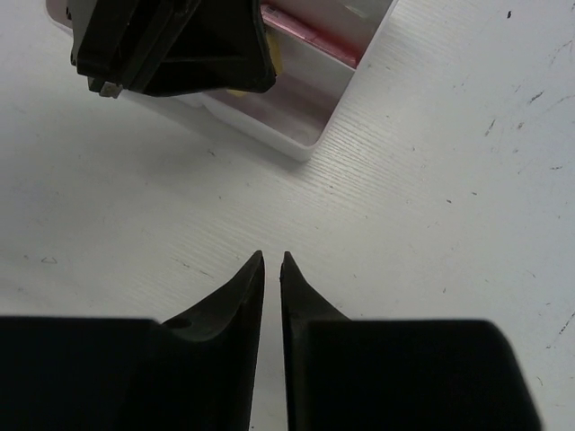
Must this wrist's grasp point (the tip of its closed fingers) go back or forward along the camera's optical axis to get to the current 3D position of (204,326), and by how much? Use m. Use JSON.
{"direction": "back", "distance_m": 0.075}

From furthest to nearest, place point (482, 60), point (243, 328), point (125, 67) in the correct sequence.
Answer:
point (482, 60) → point (125, 67) → point (243, 328)

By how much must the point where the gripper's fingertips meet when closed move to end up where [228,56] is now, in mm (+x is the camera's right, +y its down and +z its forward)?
(-20, -91, 8)

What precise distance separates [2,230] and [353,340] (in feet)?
1.159

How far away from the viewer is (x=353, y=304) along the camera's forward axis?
29.0 cm

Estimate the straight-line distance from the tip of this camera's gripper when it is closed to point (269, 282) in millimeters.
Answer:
145

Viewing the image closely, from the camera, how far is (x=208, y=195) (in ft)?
0.943

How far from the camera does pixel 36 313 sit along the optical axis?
0.291 meters

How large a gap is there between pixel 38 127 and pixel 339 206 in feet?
0.838

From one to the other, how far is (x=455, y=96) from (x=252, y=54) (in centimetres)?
19.7

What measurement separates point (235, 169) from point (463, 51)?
20.8cm

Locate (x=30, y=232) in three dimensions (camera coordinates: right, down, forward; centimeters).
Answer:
(-21.4, 0.9, 28.9)

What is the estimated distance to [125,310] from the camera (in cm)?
29.1

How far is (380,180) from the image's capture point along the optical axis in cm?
28.7

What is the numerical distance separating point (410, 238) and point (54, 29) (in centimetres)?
33.7

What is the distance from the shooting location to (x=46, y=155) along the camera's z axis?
0.940 ft

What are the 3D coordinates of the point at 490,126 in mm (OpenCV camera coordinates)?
(166, -78, 285)

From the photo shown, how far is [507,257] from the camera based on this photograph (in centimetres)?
28.9

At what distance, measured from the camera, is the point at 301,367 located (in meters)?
0.047

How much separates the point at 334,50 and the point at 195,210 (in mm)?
165

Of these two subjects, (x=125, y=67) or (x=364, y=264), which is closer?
(x=125, y=67)

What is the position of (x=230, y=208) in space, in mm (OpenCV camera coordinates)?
(-47, -10, 288)

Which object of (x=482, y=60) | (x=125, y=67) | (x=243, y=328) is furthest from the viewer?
(x=482, y=60)

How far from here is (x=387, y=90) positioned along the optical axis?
0.284 m

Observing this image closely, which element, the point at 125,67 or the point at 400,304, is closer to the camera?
the point at 125,67

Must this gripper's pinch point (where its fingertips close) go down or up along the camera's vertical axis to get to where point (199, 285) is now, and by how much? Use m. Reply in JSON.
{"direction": "down", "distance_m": 0.037}

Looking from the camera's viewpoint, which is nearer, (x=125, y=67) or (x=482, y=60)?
(x=125, y=67)
